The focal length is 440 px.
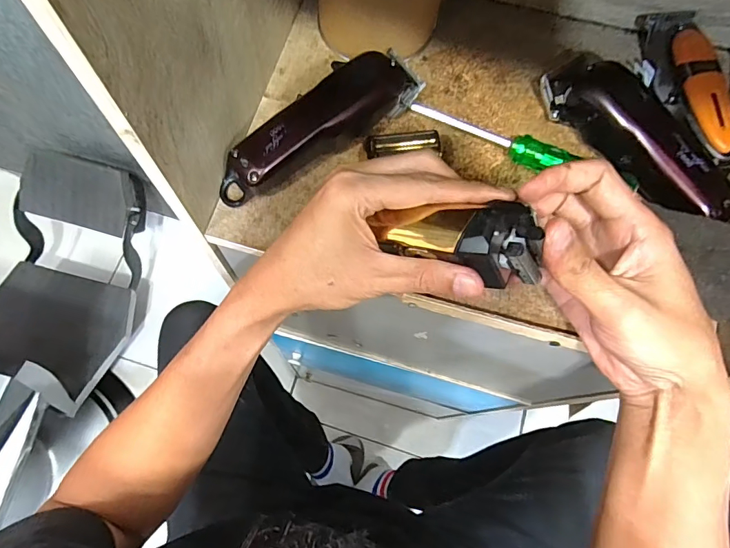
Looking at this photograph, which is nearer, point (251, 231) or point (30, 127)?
point (251, 231)

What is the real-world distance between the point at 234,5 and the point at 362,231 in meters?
0.171

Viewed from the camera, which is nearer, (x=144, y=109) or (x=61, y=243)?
(x=144, y=109)

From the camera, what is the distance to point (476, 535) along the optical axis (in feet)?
1.897

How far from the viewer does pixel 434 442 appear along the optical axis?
1.151 meters

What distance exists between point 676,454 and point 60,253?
146.5cm

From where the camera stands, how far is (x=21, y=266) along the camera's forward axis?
3.500ft

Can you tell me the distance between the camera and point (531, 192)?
25.3 centimetres

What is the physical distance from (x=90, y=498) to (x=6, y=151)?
1315 mm

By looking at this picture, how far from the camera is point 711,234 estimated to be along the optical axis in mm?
308

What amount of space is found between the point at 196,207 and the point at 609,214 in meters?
0.263

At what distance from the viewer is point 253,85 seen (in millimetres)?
353

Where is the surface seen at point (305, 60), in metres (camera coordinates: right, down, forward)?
(-0.053, -0.186, 0.396)

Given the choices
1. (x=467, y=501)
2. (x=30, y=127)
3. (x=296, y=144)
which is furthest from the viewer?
(x=30, y=127)

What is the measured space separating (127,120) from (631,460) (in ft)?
1.185

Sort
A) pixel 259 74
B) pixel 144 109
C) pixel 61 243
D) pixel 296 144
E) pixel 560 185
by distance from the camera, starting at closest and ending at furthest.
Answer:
pixel 144 109
pixel 560 185
pixel 296 144
pixel 259 74
pixel 61 243

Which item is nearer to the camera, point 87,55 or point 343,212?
point 87,55

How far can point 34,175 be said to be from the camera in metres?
0.981

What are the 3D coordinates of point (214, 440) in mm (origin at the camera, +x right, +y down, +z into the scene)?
(-122, 134, 342)

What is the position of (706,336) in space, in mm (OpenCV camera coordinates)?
(183, 35, 250)

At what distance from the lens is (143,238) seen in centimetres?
125.7

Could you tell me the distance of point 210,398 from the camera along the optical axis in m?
0.311

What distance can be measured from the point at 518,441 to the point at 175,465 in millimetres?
597
